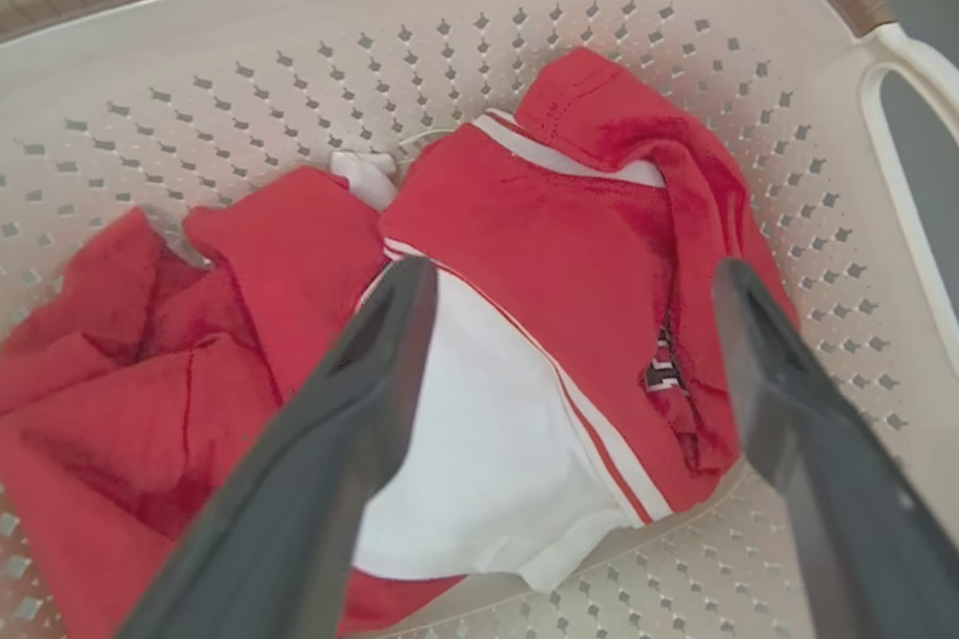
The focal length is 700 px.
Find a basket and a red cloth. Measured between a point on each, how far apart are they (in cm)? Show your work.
Basket: pixel (126, 83), depth ≈ 19.6 cm
Red cloth: pixel (150, 368), depth ≈ 21.9 cm
Offset in the image plane ≈ 8.6 cm
Depth offset = 21.9 − 19.6 = 2.3 cm
Straight-line distance = √(offset in the image plane² + depth offset²) = √(8.6² + 2.3²) = 8.9 cm
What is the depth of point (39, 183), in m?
0.210
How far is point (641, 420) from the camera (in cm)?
26.7
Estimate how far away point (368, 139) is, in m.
0.285
